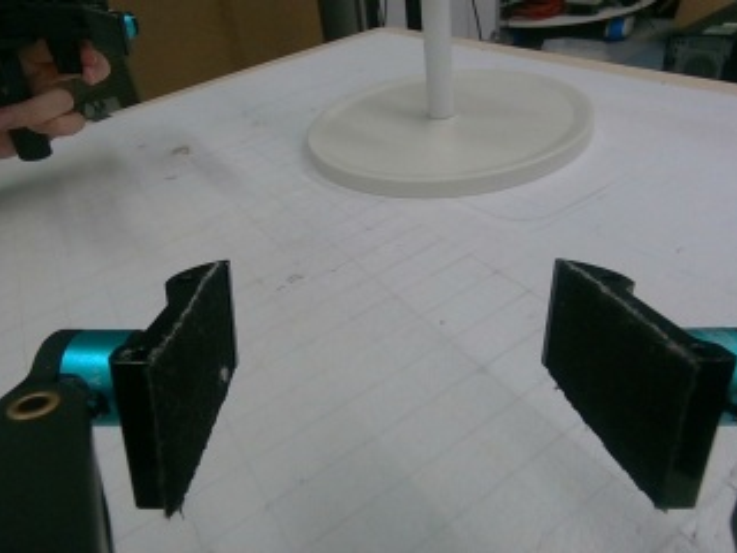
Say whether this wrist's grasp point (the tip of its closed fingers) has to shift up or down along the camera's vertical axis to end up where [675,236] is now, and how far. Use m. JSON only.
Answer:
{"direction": "up", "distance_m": 0.026}

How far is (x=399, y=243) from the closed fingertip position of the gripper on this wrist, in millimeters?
167

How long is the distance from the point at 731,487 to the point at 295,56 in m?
0.622

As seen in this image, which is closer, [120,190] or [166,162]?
[120,190]

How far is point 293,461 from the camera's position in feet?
0.583

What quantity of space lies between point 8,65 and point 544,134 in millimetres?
364

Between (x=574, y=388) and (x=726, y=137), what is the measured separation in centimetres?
30.7

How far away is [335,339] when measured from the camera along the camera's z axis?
224 millimetres

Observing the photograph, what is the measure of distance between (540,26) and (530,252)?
104.98 inches

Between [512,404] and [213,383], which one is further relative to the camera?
[512,404]

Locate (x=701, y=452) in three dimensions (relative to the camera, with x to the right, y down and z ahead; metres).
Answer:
(0.046, 0.024, 0.072)

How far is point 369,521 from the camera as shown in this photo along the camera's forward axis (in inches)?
6.22

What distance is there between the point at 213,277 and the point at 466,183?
232mm

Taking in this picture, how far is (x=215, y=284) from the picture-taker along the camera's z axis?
3.89 inches

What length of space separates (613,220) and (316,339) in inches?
6.60

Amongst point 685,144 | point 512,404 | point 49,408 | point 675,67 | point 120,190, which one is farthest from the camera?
point 675,67

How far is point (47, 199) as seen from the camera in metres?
0.388

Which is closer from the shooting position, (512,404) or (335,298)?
(512,404)

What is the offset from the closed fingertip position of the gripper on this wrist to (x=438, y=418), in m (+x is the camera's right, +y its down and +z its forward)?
(0.024, 0.046, 0.073)

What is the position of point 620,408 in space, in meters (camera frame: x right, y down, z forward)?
(0.041, 0.021, 0.083)

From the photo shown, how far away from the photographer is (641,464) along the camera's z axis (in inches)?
3.10

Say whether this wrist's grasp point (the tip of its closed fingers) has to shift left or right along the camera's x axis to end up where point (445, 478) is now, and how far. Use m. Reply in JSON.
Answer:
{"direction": "right", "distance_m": 0.023}

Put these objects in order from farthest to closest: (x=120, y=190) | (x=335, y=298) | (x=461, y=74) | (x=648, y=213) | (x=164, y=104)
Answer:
(x=164, y=104) > (x=461, y=74) > (x=120, y=190) > (x=648, y=213) > (x=335, y=298)

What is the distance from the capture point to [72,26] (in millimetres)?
307

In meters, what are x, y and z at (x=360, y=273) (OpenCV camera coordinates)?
(-0.005, -0.002, 0.260)

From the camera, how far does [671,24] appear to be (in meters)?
2.612

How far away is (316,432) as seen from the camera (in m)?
0.187
